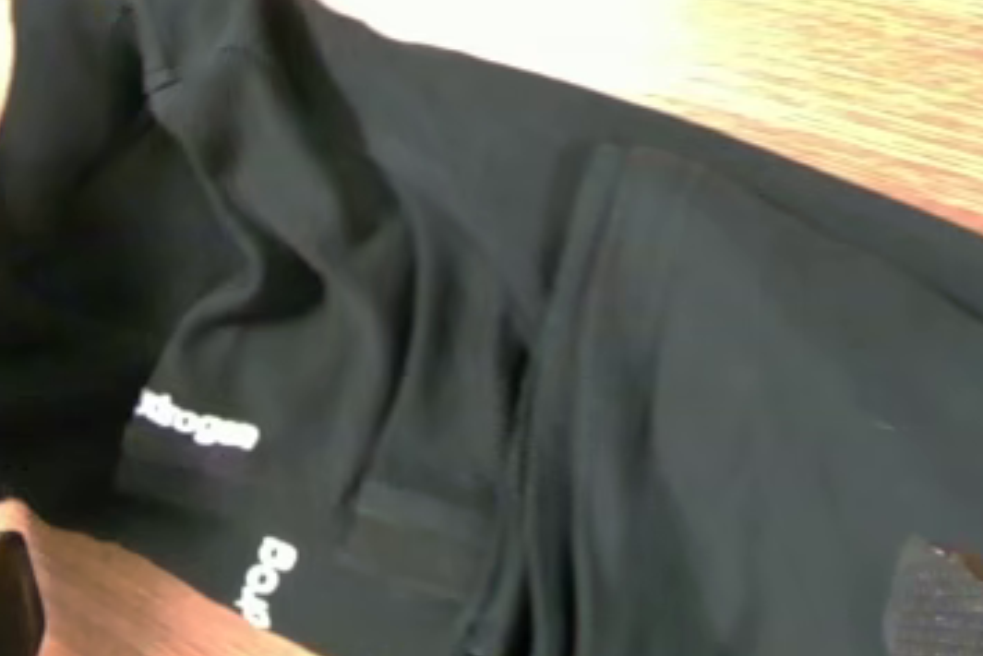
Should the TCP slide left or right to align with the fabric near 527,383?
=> Right.
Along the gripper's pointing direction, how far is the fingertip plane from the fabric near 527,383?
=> 12.4 centimetres.
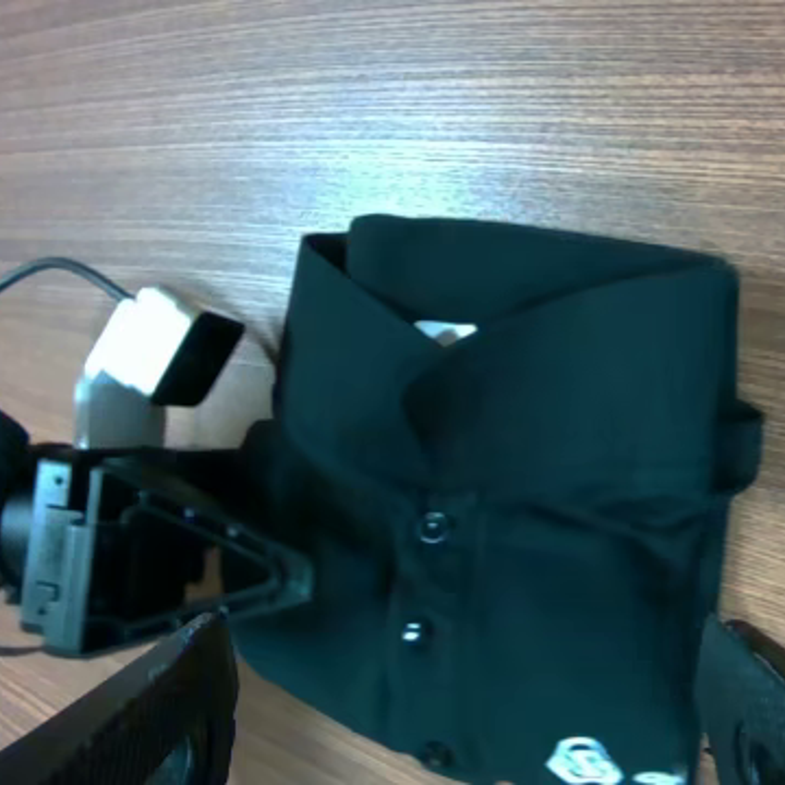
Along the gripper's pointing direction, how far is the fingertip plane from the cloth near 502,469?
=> 14.4 centimetres.
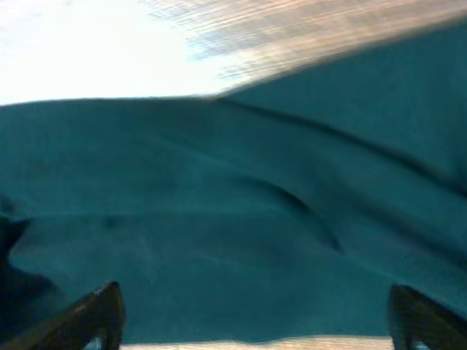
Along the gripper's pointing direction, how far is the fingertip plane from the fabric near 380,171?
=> 6.8 centimetres.
